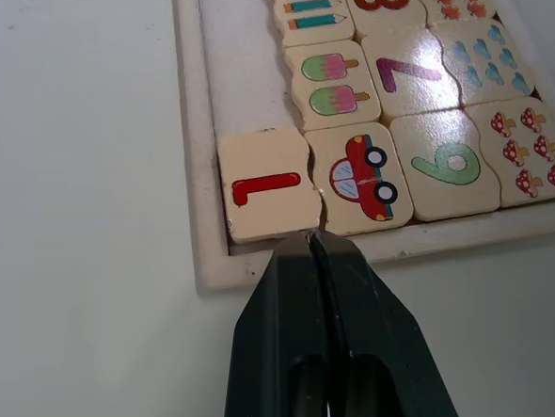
[request] What depth does the camera see the surface at 450,15 at? Tell me briefly.
[reply] The depth of the surface at 450,15 is 13.6 cm.
[request] Work out whether the surface at 6,220 or the surface at 505,20 is the more distant one. Answer in a sentence.
[reply] Of the surface at 6,220 and the surface at 505,20, the one sitting further away is the surface at 505,20.
[request] Looking at this photo, would you say the surface at 309,328 is nearer to the camera than the surface at 413,88?
[reply] yes
[request] Can you tell if the surface at 336,298 is closer to the camera than the surface at 188,15?
[reply] yes
[request] What's the as-the-crow-flies distance from the surface at 188,15 to the surface at 6,220? Answer in a sentence.
[reply] A straight line from the surface at 188,15 to the surface at 6,220 would be 9.5 cm long.
